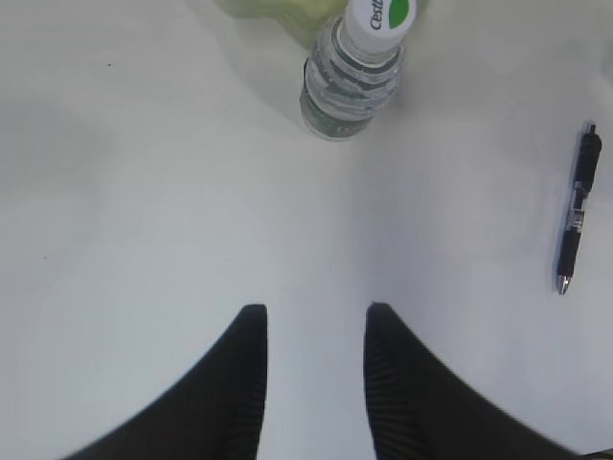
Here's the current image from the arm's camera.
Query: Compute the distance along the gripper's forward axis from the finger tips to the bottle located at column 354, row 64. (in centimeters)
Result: 16.9 centimeters
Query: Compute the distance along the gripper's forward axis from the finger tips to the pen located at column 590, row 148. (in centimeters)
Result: 30.0 centimeters
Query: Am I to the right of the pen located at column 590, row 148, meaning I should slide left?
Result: no
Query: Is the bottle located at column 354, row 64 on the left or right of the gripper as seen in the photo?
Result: right
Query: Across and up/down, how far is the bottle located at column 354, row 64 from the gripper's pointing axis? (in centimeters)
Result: right: 2.2 centimeters, up: 6.0 centimeters
